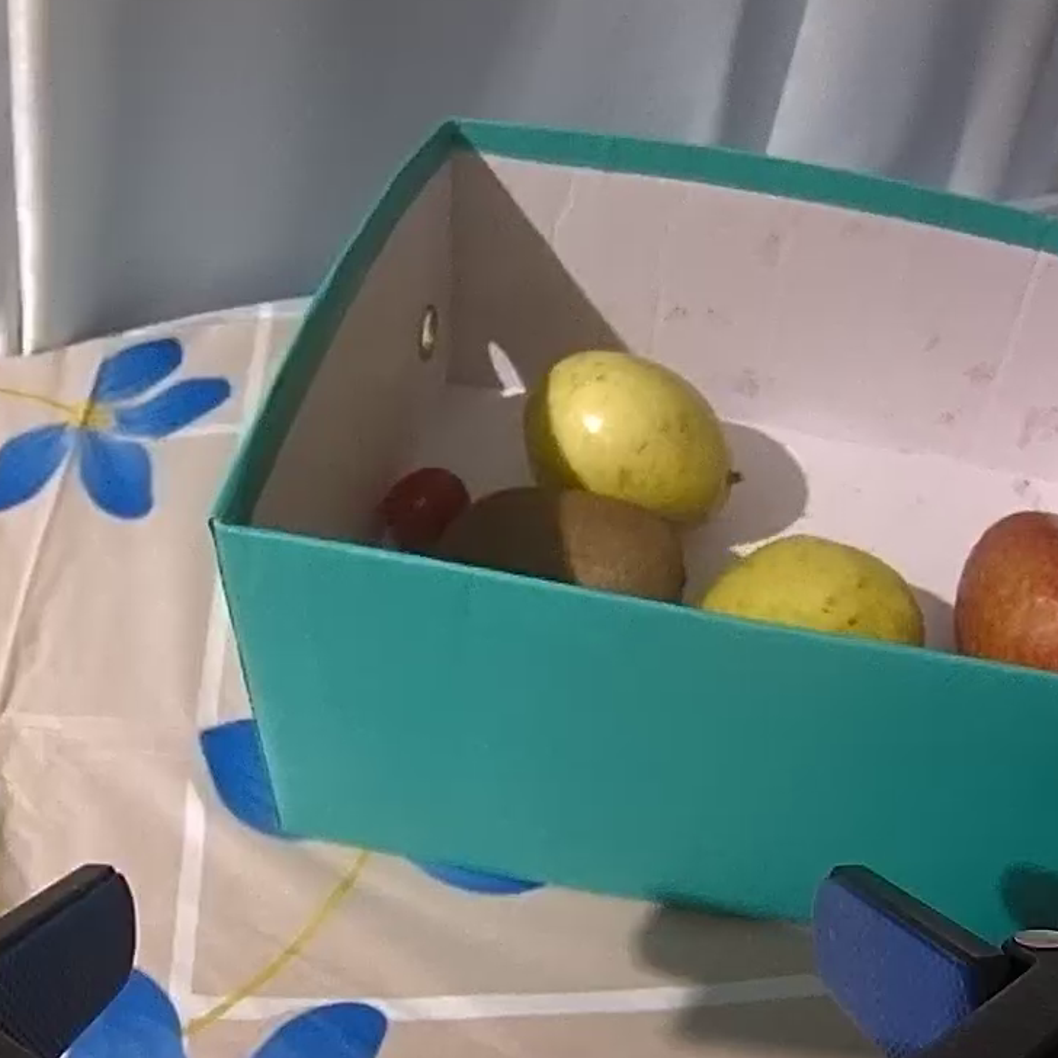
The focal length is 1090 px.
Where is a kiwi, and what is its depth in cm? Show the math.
Pixel: (551, 535)
Edges: (459, 516), (682, 557)
Size in the image = sqrt((682 - 459)^2 + (557 - 516)^2) = 227 px
Physical size ≈ 6.5 cm
Depth = focal length * physical size / size in the image = 1090 * 6.5 / 227 = 31.2 cm
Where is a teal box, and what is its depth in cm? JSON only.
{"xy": [914, 364], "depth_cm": 36.3}
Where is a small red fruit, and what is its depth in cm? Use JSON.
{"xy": [422, 502], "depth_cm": 33.5}
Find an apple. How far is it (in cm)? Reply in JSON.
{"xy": [1051, 593], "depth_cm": 26.9}
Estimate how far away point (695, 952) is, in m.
0.258
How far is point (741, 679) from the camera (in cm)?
19.6
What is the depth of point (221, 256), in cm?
42.9
